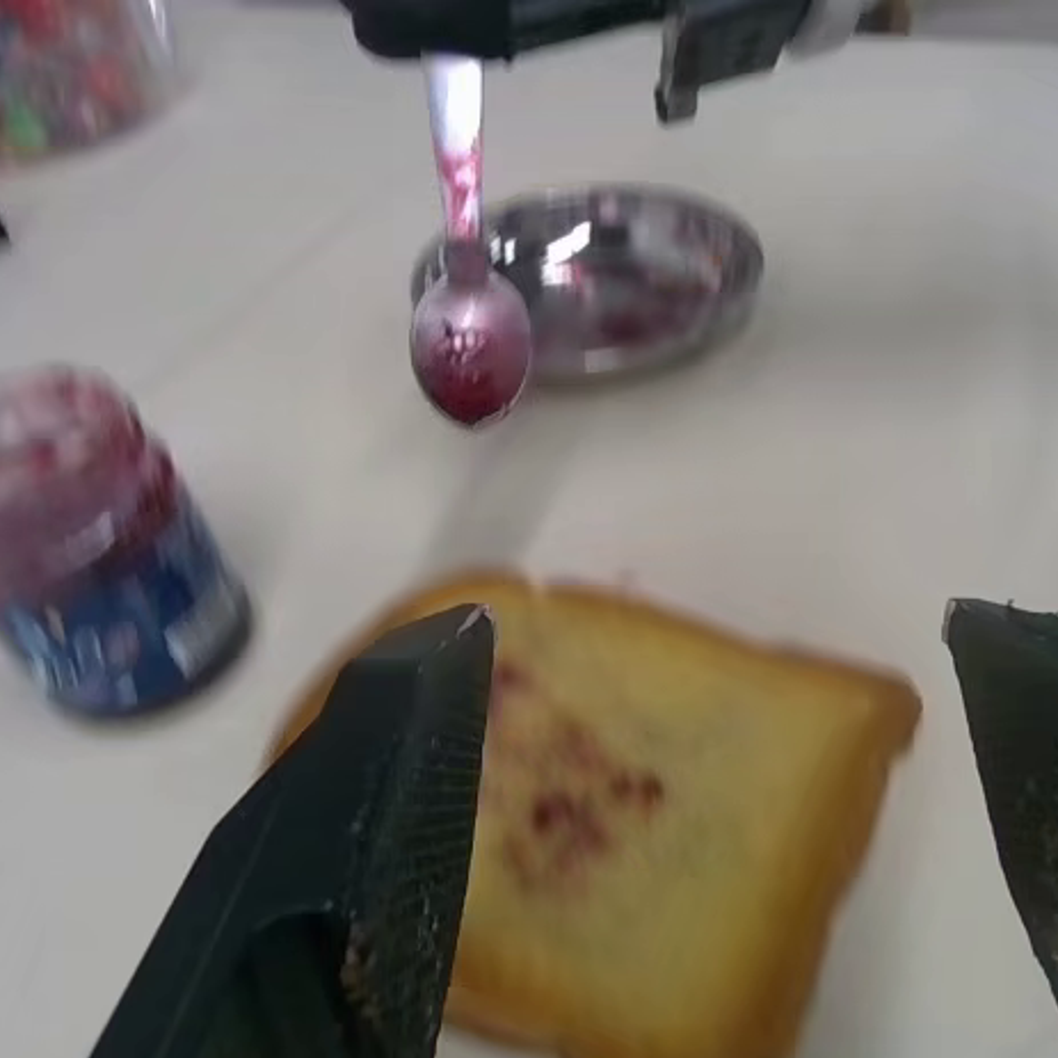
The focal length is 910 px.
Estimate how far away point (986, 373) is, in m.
0.327
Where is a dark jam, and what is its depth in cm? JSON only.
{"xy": [62, 526], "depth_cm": 19.8}
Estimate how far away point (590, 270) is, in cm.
38.4
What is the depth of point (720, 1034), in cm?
16.1
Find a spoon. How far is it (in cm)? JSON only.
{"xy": [469, 330], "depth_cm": 21.7}
